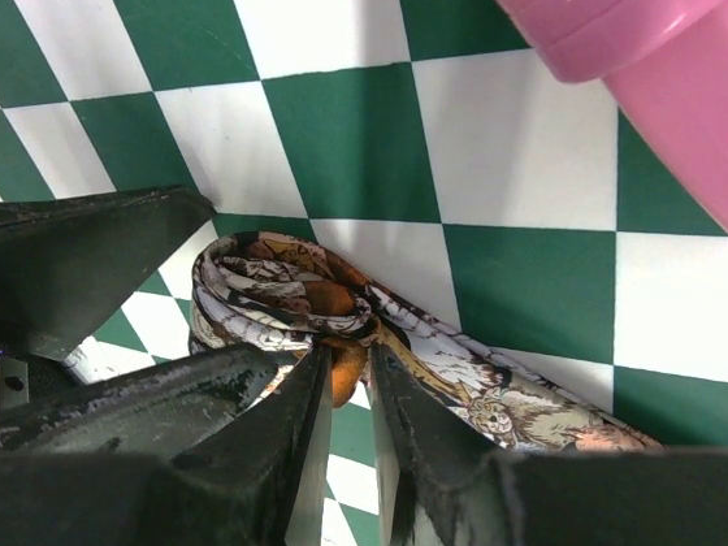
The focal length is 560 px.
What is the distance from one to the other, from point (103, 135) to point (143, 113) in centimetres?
2.2

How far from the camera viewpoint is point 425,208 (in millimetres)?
130

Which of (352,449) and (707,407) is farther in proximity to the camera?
(352,449)

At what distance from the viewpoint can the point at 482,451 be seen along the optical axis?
78 millimetres

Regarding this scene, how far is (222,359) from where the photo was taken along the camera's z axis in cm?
11.4

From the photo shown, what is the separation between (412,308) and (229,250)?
5.1 centimetres

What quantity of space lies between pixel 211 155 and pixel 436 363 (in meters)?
0.082

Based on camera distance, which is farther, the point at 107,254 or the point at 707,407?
the point at 107,254

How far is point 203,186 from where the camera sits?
0.526 feet

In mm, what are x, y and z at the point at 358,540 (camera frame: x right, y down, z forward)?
(-3, 126, 261)

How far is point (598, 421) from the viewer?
0.138m

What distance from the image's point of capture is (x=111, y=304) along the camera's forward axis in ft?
0.558

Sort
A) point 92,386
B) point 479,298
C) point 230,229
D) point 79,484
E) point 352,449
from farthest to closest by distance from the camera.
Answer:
point 352,449, point 230,229, point 479,298, point 92,386, point 79,484

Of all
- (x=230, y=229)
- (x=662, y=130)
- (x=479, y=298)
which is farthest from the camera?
(x=230, y=229)

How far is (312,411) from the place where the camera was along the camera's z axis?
0.097 m

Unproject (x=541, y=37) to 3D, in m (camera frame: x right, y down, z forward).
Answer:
(0.022, -0.030, 0.072)

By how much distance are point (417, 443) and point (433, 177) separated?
0.063m

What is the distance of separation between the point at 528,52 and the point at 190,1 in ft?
0.247

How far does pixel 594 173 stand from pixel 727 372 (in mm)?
54

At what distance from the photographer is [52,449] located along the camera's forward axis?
0.338ft

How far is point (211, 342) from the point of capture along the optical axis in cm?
14.1

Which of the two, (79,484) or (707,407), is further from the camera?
(707,407)

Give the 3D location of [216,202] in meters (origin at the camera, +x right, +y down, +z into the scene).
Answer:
(-0.042, -0.020, 0.161)
